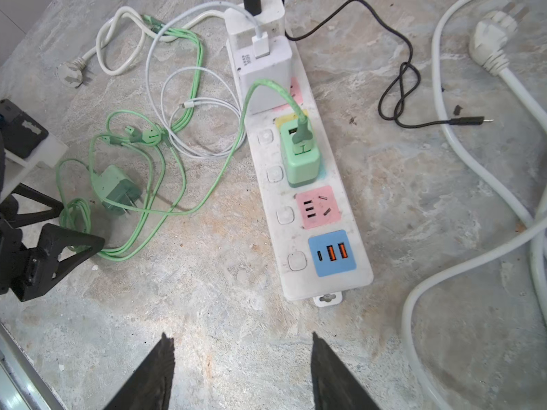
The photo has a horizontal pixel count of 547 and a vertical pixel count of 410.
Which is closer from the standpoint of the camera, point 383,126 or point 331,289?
point 331,289

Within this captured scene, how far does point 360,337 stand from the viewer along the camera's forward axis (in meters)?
0.222

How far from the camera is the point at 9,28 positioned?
410 mm

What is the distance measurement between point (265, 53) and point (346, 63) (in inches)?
5.38

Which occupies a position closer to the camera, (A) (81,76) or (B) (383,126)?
(B) (383,126)

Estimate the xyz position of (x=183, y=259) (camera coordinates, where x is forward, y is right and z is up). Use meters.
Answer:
(0.253, -0.106, -0.060)

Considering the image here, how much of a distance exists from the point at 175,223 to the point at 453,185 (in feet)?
0.973

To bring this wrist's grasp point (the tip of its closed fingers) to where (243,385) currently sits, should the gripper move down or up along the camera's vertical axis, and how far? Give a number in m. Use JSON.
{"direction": "down", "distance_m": 0.109}

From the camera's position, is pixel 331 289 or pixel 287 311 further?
pixel 287 311

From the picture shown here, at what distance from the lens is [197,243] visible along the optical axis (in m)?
0.257

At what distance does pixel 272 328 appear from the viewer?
8.95 inches

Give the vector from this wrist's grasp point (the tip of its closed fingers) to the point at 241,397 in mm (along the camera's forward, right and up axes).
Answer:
(122, -16, -119)

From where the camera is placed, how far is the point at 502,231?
0.242 meters

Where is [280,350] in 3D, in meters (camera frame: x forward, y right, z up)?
(0.222, 0.006, -0.135)

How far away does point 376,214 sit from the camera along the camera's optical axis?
0.254 m

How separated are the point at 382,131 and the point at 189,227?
24.0 cm

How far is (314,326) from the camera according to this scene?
0.226 meters

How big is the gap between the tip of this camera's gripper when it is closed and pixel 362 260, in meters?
0.152

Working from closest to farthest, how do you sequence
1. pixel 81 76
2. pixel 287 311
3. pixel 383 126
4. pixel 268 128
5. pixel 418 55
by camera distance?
pixel 287 311 < pixel 268 128 < pixel 383 126 < pixel 418 55 < pixel 81 76

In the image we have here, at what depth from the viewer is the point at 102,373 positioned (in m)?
0.222

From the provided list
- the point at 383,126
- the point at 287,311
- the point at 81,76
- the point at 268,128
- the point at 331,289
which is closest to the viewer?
the point at 331,289

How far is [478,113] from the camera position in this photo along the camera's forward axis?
27.7 centimetres

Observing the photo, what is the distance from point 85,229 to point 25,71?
33.3cm

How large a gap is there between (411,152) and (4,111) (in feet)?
1.271

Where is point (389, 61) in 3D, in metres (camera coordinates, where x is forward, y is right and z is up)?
(0.303, 0.131, 0.155)

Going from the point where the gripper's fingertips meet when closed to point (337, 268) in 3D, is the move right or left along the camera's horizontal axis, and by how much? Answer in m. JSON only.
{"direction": "right", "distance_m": 0.070}

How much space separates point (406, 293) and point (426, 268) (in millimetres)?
29
